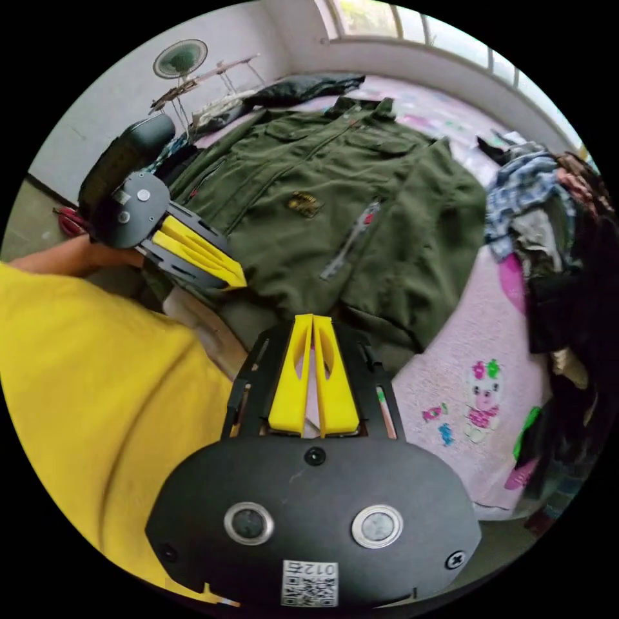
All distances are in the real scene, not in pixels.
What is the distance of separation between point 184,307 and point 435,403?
1.379 ft

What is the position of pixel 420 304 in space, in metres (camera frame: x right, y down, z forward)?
(0.129, -0.013, 0.187)

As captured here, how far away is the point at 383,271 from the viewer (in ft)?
0.658

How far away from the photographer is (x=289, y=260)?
22.5 cm

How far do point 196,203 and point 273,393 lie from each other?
42.9 cm

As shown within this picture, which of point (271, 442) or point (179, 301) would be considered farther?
point (179, 301)

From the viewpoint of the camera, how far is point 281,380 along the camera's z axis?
0.073 meters

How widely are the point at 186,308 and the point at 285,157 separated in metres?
0.337

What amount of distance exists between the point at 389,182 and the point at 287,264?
208 mm

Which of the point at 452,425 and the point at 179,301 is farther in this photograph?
the point at 179,301

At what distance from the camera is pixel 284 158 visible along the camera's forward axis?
26.3 cm

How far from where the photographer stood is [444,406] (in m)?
0.186

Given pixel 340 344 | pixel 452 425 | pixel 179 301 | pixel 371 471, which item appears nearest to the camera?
pixel 371 471

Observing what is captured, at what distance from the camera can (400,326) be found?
18.9 centimetres

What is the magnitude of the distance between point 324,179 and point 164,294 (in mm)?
361

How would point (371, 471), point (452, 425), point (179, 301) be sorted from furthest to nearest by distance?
point (179, 301)
point (452, 425)
point (371, 471)

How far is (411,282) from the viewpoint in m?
0.193

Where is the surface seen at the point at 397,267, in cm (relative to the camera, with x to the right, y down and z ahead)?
(10.6, -5.8, 19.9)

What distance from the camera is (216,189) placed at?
0.295 metres

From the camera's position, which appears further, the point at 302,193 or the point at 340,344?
the point at 302,193

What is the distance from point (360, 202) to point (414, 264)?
0.388 feet

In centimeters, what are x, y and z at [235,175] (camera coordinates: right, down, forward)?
(-15.8, -29.7, 29.3)

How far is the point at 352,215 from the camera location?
0.723 feet
